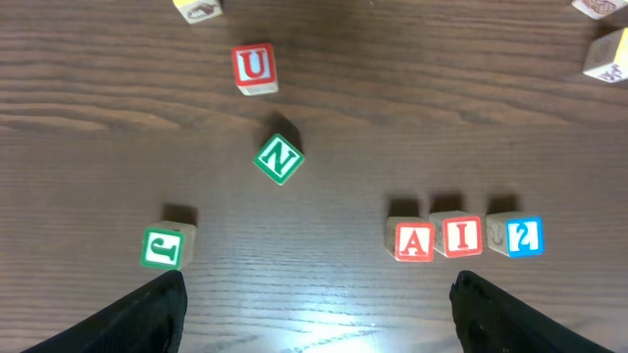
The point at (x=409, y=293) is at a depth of 0.28 meters.
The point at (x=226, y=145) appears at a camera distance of 0.27 meters.
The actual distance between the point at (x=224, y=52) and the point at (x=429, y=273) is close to 0.26 meters.
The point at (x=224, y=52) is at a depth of 0.27 meters.
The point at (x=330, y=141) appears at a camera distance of 0.27 meters.
